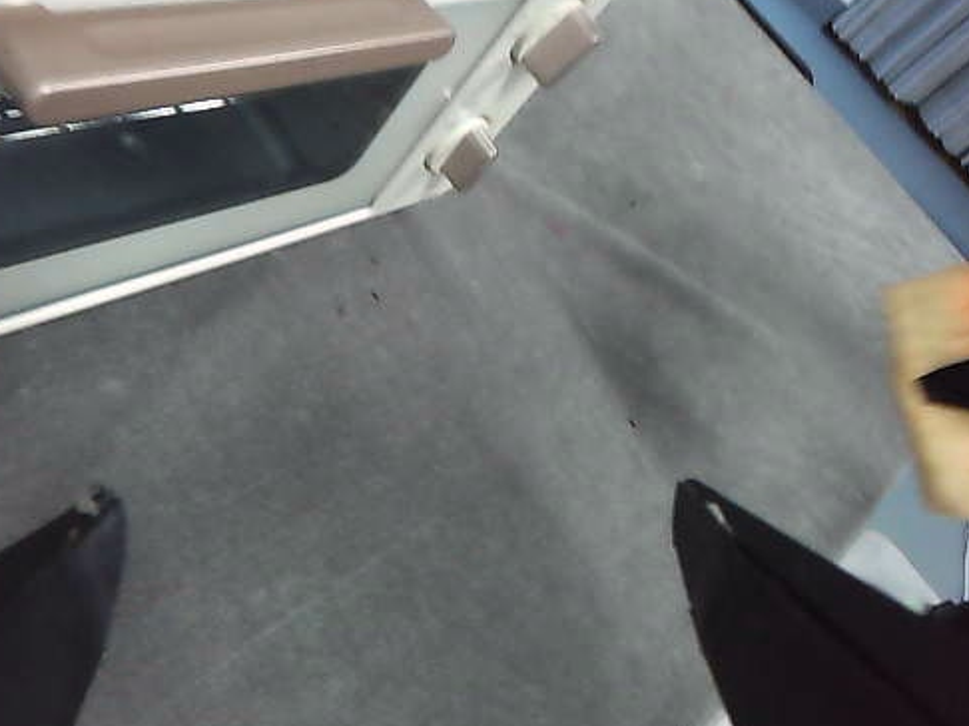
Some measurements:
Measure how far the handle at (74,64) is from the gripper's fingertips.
About 12.5 centimetres.

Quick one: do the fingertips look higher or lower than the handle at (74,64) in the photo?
Lower.

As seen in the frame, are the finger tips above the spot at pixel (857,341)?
No.

